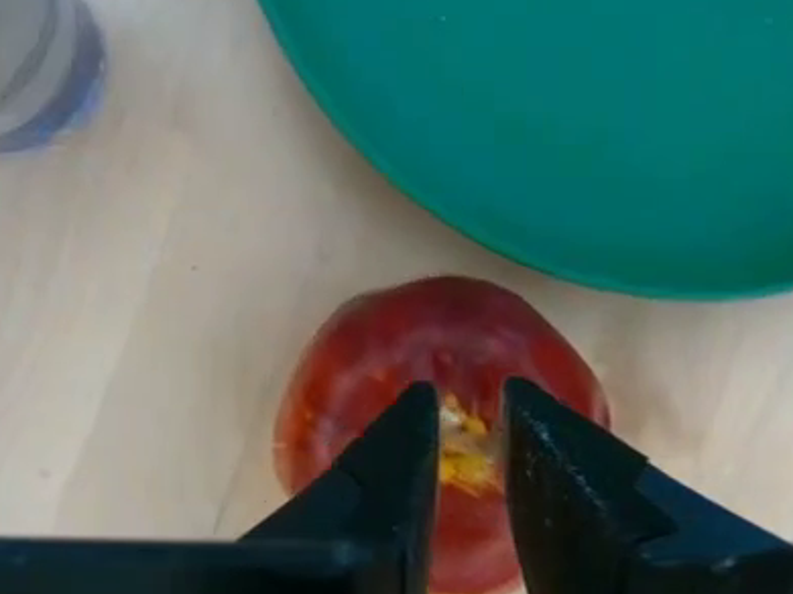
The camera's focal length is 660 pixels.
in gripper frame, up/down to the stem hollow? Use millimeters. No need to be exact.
I'd say 27 mm down.
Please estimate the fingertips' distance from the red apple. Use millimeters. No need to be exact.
I estimate 37 mm.
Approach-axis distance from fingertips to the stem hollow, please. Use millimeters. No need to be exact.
21 mm ahead.
